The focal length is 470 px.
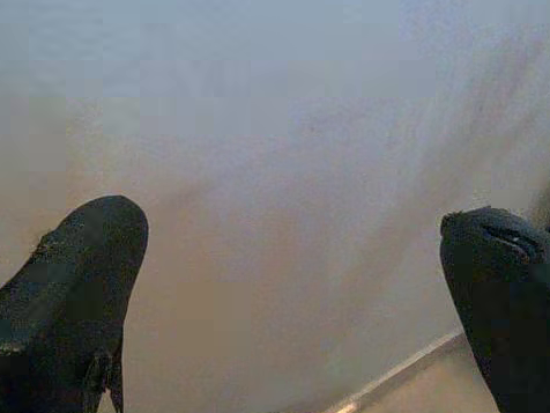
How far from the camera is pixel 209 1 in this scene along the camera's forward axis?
187 mm

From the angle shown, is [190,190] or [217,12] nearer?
[217,12]

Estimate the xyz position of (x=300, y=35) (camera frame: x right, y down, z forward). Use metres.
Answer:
(0.012, -0.081, 0.222)

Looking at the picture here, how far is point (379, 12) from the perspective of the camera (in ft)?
0.785

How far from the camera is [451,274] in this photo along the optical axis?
100 millimetres

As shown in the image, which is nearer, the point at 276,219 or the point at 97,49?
the point at 97,49

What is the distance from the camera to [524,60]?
354 mm

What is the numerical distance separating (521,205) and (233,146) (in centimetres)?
45.5

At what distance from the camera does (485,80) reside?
34.5cm

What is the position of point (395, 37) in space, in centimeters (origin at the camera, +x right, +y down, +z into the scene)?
(6.6, -9.3, 25.9)

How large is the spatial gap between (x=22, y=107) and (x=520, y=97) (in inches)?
14.58

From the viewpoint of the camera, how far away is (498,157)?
0.444 m

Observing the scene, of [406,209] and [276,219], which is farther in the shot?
[406,209]

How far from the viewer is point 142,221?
10.0cm

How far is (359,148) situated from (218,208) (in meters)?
0.106

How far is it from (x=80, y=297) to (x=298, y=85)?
19.4 centimetres

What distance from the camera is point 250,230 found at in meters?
0.306

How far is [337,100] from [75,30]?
148 mm

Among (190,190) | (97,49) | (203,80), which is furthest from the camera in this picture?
(190,190)

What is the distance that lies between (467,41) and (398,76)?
0.183 ft

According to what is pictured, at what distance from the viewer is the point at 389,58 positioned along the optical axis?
269mm

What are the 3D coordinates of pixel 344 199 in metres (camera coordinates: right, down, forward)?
(0.050, -0.005, 0.347)

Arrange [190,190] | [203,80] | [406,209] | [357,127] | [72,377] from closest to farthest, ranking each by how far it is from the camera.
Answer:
[72,377] → [203,80] → [190,190] → [357,127] → [406,209]
